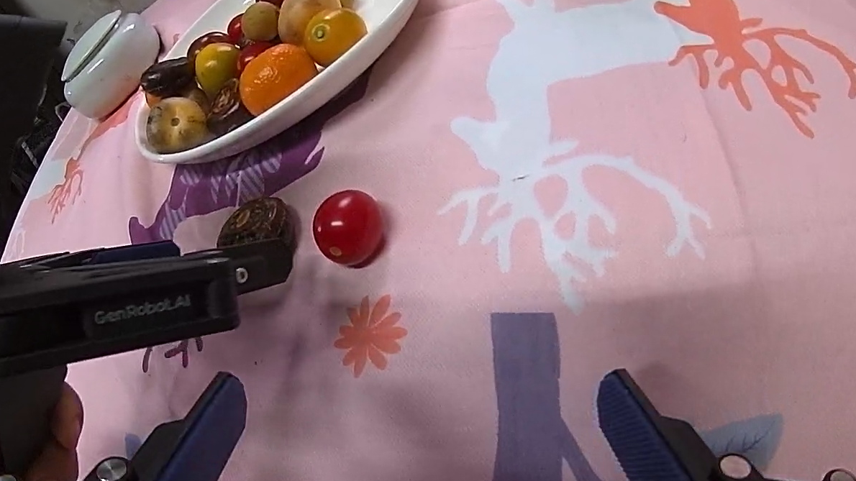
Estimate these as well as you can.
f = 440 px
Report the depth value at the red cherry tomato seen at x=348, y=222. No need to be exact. 18 cm
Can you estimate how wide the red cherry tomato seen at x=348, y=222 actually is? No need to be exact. 3 cm
